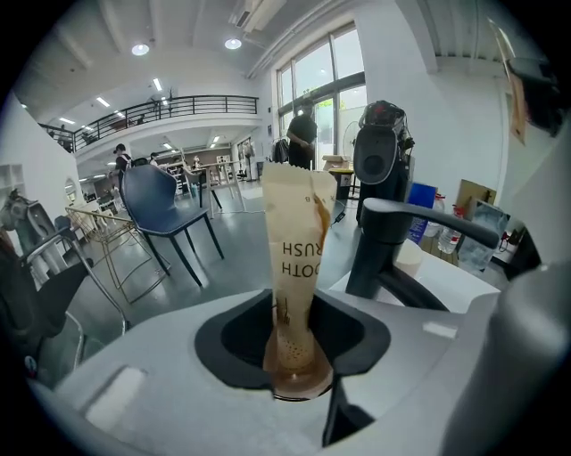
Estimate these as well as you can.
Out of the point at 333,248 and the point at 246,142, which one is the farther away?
the point at 246,142
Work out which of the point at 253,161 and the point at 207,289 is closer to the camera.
the point at 207,289
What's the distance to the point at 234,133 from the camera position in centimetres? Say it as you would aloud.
five hundred seven centimetres
